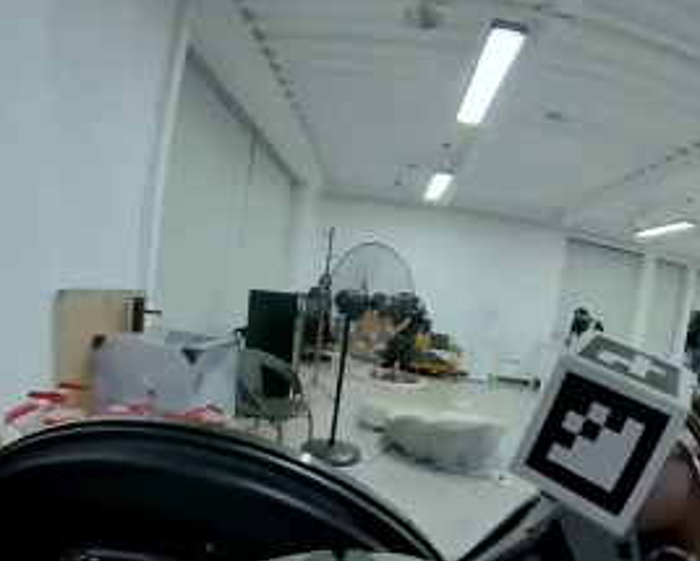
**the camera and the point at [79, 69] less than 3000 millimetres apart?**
yes

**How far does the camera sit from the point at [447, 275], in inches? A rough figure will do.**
224 inches

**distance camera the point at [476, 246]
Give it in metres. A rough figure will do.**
5.72 metres

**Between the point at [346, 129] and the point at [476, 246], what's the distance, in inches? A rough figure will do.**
101 inches

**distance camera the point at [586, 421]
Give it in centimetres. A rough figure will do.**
16 centimetres

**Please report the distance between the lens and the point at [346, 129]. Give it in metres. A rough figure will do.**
4.43 metres

